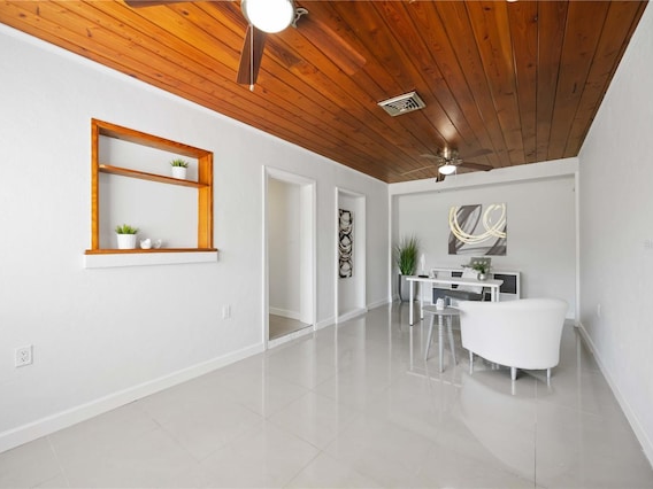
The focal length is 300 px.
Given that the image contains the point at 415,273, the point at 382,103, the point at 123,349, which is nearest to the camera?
the point at 123,349

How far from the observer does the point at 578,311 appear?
4.53 metres

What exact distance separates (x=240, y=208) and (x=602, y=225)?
3.53m

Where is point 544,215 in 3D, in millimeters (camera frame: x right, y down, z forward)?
(3637, -494, 5150)

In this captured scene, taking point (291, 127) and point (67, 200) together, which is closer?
point (67, 200)

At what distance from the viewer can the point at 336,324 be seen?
457 centimetres

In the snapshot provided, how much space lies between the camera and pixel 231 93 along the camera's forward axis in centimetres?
251

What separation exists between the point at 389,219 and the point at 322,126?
10.9ft

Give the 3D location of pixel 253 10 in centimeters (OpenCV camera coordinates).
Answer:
(-32, -100, 128)

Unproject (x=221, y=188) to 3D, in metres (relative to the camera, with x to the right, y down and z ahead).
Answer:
(-1.05, -0.56, 2.95)

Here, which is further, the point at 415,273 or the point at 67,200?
the point at 415,273

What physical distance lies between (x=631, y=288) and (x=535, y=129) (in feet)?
6.70

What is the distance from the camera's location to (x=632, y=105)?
2.03m

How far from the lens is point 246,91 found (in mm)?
2459

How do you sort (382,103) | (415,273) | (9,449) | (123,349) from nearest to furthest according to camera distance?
(9,449)
(123,349)
(382,103)
(415,273)

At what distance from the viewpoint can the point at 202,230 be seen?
2.85 m

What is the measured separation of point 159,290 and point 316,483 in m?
1.84

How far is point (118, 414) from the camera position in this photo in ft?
6.90

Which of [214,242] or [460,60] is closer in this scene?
[460,60]

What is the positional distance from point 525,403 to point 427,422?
876 millimetres

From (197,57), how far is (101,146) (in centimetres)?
101

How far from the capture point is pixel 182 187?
2.73 metres

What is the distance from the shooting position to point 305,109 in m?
2.80
